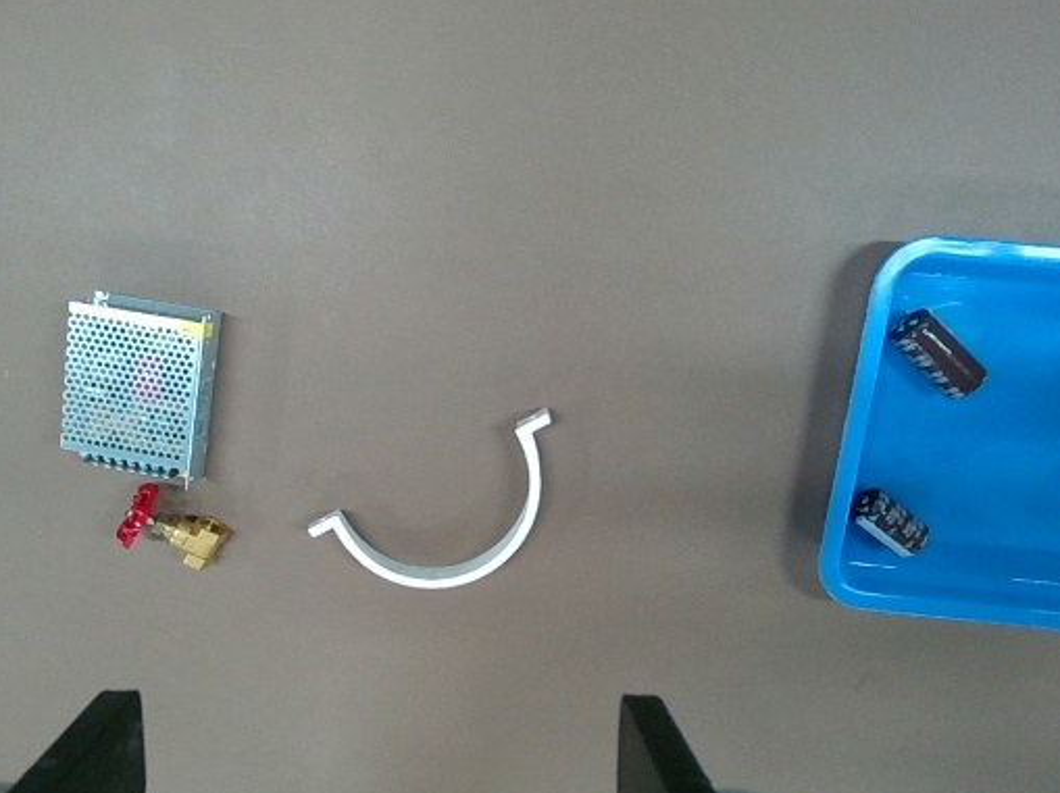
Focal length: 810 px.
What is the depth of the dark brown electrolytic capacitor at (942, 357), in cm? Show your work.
Physical span ≈ 6.8 cm
Opposite edges: (903, 318), (974, 389)
Span in pixels = √((974 - 903)² + (389 - 318)²) = 100 px
Depth = focal length · physical span / span in pixels = 810 · 6.8 / 100 = 55.1 cm
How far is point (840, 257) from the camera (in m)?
0.560
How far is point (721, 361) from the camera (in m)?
0.581
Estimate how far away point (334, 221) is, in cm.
58.0
